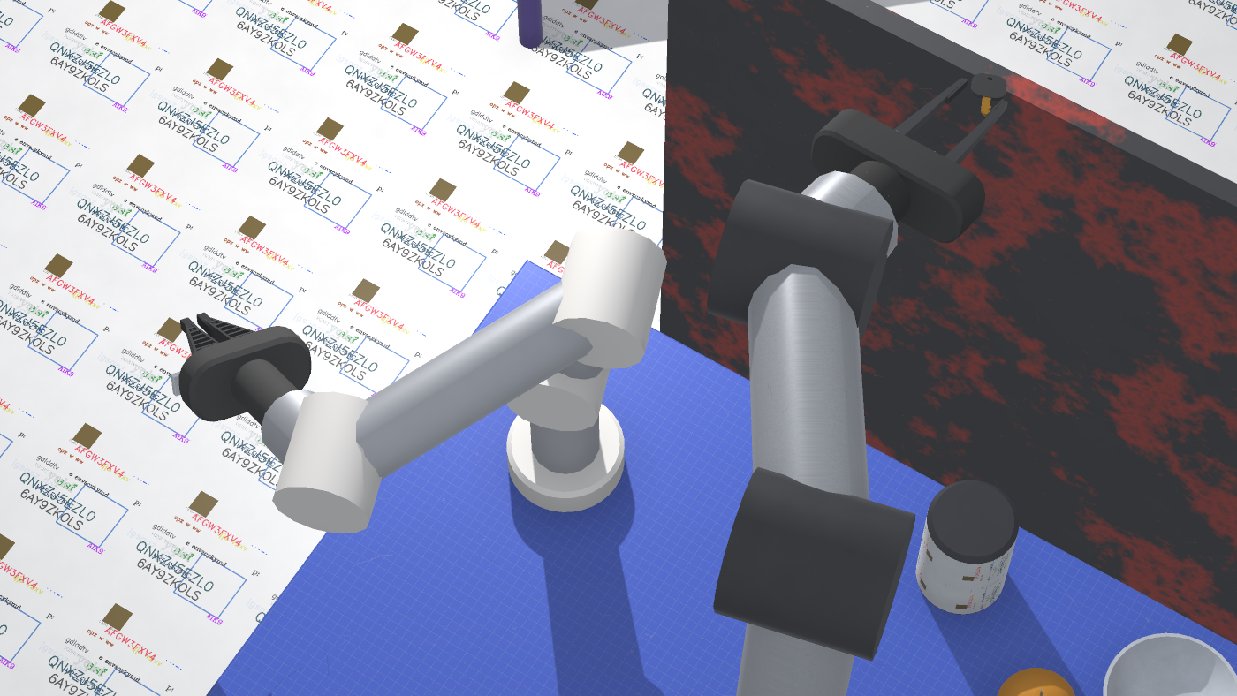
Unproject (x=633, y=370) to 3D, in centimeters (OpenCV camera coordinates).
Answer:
(1.3, 1.9, 262.0)

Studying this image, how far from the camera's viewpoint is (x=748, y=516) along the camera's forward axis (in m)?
1.97

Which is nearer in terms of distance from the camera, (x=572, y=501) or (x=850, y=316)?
(x=850, y=316)

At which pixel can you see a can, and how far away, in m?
[967, 547], 2.420 m

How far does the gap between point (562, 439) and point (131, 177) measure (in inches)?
45.60

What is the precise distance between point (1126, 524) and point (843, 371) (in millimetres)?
1003

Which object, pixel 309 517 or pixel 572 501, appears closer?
pixel 309 517

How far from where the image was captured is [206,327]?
248.6 cm

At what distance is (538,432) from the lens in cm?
248.7

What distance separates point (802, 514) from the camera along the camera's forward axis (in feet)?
6.48

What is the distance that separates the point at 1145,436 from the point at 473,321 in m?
0.86

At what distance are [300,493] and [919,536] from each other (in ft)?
1.86

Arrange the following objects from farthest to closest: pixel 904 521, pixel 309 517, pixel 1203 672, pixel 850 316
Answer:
pixel 1203 672, pixel 309 517, pixel 850 316, pixel 904 521

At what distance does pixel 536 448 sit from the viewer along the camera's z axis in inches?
99.16

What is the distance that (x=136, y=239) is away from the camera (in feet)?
11.29

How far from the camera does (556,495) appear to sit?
2.53m

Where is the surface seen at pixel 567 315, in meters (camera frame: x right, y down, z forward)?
(-0.038, -0.024, 2.271)

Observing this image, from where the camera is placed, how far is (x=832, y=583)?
1960 millimetres
